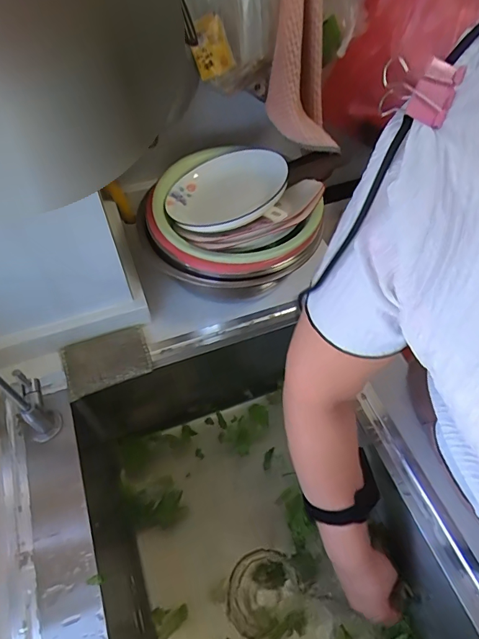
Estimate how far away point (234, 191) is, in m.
0.60
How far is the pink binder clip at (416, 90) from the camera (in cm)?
22.3
